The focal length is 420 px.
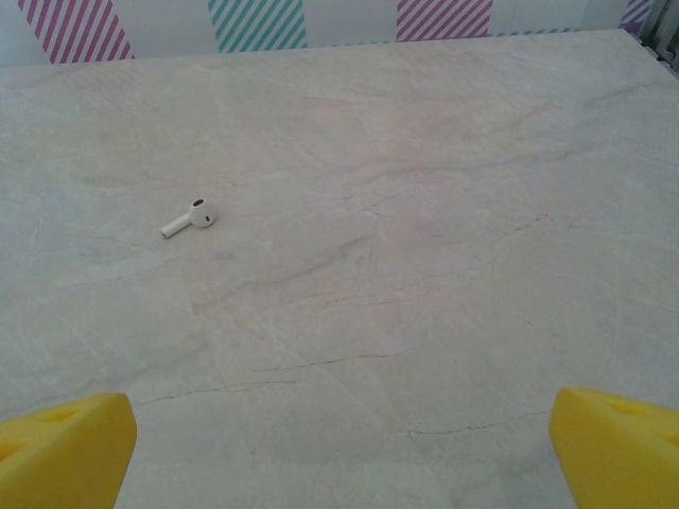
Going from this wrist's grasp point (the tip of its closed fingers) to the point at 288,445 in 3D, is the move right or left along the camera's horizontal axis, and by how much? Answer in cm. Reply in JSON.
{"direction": "left", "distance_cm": 1.9}

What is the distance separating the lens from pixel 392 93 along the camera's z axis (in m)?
0.326

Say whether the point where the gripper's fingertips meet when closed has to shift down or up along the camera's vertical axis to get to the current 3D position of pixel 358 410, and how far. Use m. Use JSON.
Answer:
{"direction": "down", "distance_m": 0.027}

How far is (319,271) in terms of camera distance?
0.701 ft

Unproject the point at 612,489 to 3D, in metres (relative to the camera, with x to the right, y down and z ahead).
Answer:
(0.050, 0.042, 0.074)

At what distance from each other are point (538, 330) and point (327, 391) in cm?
9.7

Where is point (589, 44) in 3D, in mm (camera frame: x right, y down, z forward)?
(222, -185, 359)

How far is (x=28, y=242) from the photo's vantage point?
0.242 meters

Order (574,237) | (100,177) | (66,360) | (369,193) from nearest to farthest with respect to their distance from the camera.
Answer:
(66,360)
(574,237)
(369,193)
(100,177)

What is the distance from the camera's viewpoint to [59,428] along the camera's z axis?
0.074 metres

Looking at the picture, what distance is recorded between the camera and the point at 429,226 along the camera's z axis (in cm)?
22.9

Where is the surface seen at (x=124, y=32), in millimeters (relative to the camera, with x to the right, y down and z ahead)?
(-203, -217, 400)

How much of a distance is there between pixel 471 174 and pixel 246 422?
0.190m

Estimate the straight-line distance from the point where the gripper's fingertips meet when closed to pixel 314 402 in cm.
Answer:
8.1

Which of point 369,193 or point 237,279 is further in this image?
point 369,193

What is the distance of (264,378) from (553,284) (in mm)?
142

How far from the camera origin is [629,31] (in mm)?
407

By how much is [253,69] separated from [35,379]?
294 mm

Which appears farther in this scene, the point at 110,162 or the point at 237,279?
the point at 110,162

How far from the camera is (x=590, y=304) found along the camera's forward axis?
0.627 feet

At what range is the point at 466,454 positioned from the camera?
0.153 meters

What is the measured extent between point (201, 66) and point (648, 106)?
363mm

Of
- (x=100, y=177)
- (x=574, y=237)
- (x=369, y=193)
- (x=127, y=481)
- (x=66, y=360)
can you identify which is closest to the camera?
(x=127, y=481)

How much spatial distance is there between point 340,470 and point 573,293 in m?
0.134

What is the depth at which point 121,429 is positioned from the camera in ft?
0.293

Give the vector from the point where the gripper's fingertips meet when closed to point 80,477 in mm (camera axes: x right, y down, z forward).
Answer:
(-48, 6, -17)

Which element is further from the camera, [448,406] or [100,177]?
[100,177]
